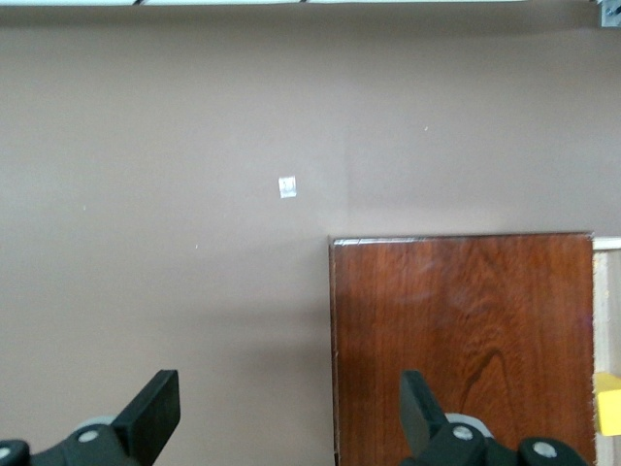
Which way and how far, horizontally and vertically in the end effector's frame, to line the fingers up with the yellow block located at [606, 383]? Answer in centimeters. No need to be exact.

34 cm right / 13 cm down

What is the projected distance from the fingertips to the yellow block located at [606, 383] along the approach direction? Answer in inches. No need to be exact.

10 in

